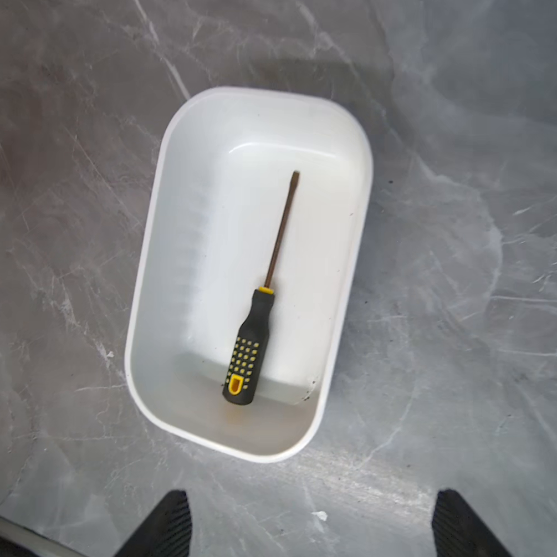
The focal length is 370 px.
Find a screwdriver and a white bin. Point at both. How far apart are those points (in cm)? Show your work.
Screwdriver: at (251, 342), depth ≈ 30.9 cm
White bin: at (244, 137), depth ≈ 32.2 cm
Gap in the image plane ≈ 16.5 cm
Depth gap = 32.2 - 30.9 = 1.3 cm
Straight-line distance = √(gap in the image plane² + depth gap²) = √(16.5² + 1.3²) = 16.6 cm
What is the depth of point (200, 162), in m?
0.318
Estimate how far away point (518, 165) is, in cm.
28.8
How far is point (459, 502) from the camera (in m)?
0.087
